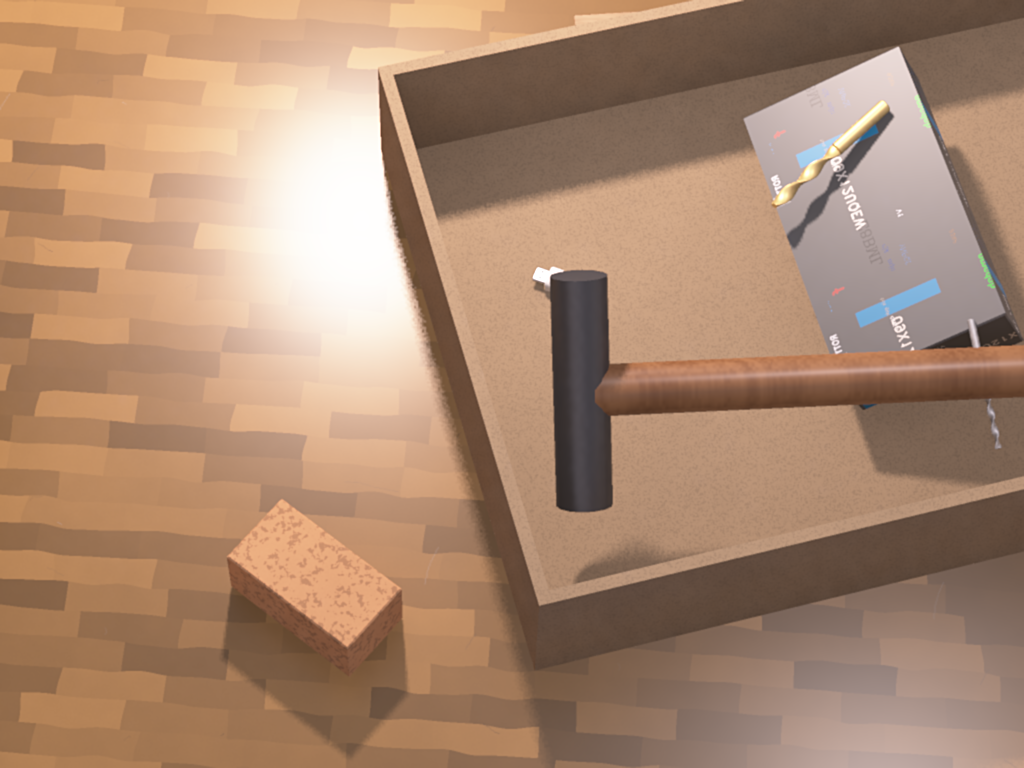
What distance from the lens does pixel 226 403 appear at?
4.743 feet

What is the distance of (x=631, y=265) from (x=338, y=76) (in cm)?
19.0

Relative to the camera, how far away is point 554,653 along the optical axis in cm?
136.9

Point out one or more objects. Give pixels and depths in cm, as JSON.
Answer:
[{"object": "box", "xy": [881, 217], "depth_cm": 143.8}]

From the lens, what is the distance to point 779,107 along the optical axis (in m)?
1.48

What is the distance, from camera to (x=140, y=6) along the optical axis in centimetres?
155.7

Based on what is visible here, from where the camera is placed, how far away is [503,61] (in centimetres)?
146.5

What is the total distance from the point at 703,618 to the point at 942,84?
0.34 meters

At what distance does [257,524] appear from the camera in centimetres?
141.5

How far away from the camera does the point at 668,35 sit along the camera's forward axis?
4.871ft

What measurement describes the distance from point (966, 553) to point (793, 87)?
28.2 centimetres

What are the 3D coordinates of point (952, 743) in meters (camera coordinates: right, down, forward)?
(0.205, 0.167, 1.368)

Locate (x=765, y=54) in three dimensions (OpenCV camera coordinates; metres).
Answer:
(0.132, -0.171, 1.524)

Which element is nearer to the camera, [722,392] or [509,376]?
[722,392]

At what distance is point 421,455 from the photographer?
1.43m

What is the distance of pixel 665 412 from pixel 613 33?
21.5 centimetres
